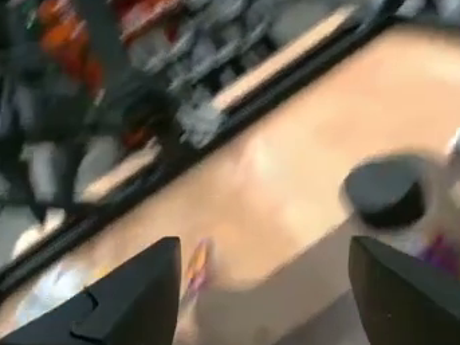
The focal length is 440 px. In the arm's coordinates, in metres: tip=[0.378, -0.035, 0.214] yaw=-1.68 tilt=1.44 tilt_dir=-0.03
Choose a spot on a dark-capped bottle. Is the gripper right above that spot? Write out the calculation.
Dark-capped bottle: pixel (385, 189)
Going straight down, the gripper lands: below the image
Error right in the image ≈ 0.039 m
Error up in the image ≈ 0.118 m
Image right, in the arm's axes = (cos(yaw), sin(yaw)) = (cos(-1.68), sin(-1.68)) = (-0.109, -0.994)
Image up, in the arm's axes = (-sin(yaw), cos(yaw)) = (0.994, -0.109)
Move = error right × image right + error up × image up = 0.039 × (-0.109, -0.994) + 0.118 × (0.994, -0.109) = (0.113, -0.052) m
New position = tip + move = (0.378, -0.035) + (0.113, -0.052) = (0.491, -0.087) m
Length of the move = √(0.113² + (-0.052)²) = 0.124 m
Lined up (within 0.02 m)? 0.124 ≥ 0.02, so no
